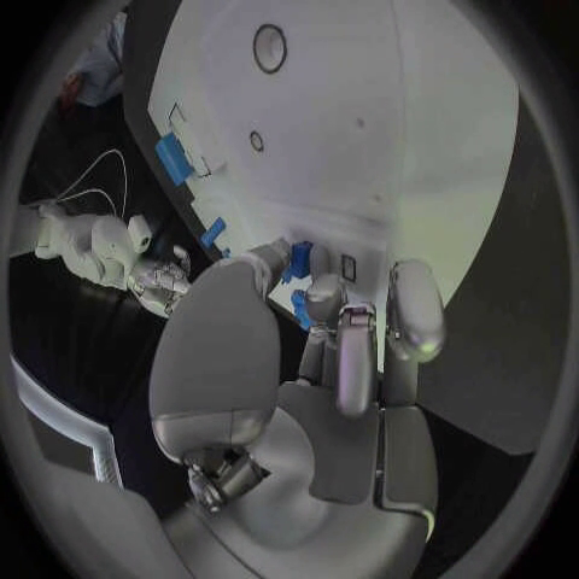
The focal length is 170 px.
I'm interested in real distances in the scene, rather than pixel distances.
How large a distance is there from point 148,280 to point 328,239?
0.29m

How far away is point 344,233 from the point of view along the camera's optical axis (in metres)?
0.11

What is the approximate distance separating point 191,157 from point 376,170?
0.19m

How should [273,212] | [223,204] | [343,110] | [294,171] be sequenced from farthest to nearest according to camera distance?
[223,204] → [273,212] → [294,171] → [343,110]

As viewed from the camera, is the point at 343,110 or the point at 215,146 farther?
the point at 215,146

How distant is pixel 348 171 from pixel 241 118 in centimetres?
8.0

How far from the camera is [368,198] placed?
3.03 inches

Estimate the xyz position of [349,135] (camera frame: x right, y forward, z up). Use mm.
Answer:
(27, 61, 58)

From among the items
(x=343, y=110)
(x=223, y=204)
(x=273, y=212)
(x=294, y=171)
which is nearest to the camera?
(x=343, y=110)

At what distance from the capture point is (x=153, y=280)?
0.22 metres

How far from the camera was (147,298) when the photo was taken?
237mm

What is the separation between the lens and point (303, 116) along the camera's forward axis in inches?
2.62

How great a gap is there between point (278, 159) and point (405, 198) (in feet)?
0.26

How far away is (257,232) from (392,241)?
14.7 cm

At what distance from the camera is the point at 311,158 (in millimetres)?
82

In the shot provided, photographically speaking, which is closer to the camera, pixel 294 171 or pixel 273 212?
pixel 294 171

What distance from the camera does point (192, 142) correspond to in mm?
121

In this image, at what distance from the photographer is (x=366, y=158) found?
0.209 ft

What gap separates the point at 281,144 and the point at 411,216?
0.269 feet

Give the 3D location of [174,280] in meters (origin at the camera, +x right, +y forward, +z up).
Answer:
(-0.186, 0.225, 0.012)

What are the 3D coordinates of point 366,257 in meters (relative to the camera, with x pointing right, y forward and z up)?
(0.052, 0.107, 0.018)

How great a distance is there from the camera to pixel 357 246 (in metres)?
0.11

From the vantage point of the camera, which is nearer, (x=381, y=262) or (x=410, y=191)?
(x=410, y=191)
